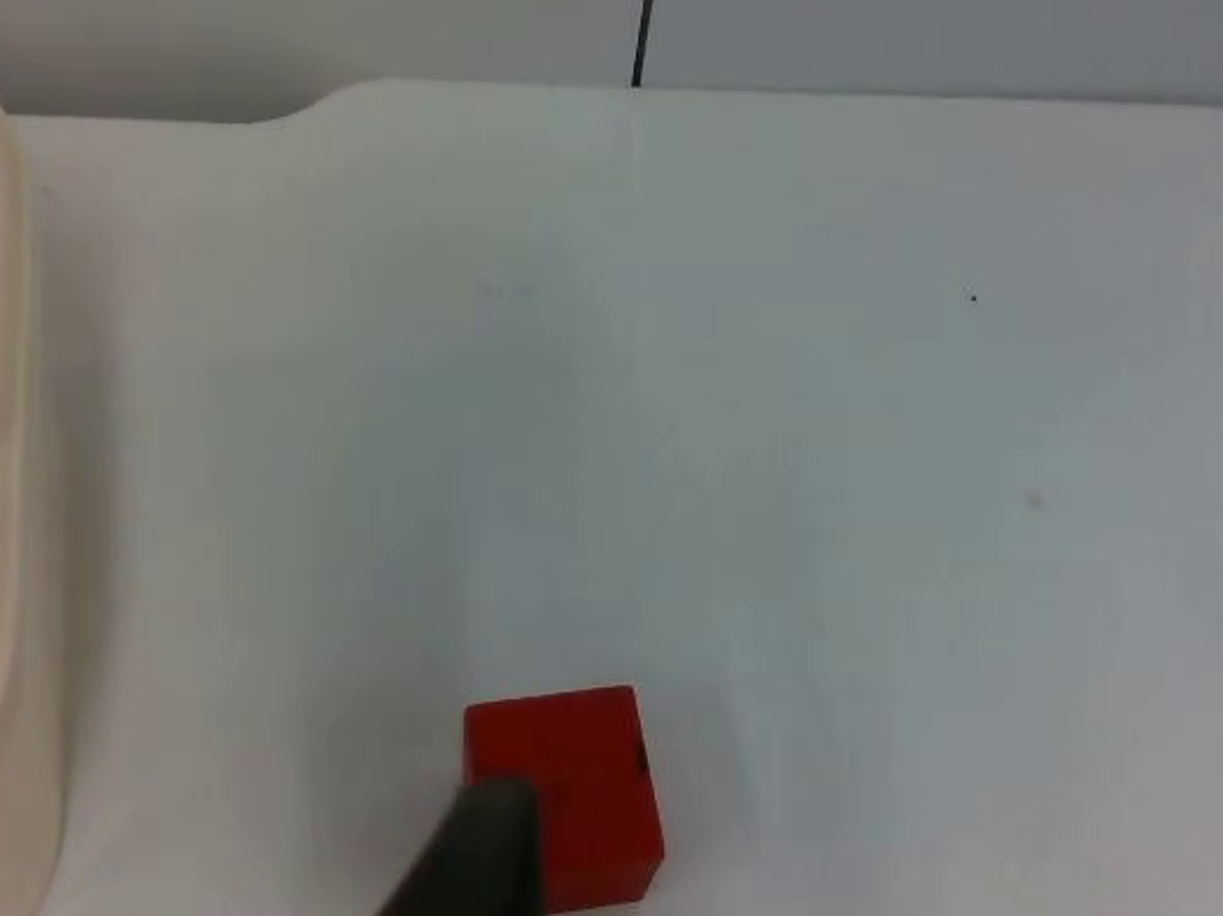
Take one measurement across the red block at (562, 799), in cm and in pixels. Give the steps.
Real span: about 6.2 cm
Edges: (546, 698), (581, 907)
Apparent span = sqrt((581 - 546)^2 + (907 - 698)^2) = 212 px
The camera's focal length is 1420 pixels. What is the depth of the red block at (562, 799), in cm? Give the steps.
Depth = focal length * real span / apparent span = 1420 * 6.2 / 212 = 41.5 cm
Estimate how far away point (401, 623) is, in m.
0.464
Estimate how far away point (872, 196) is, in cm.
58.9
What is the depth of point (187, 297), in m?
0.527
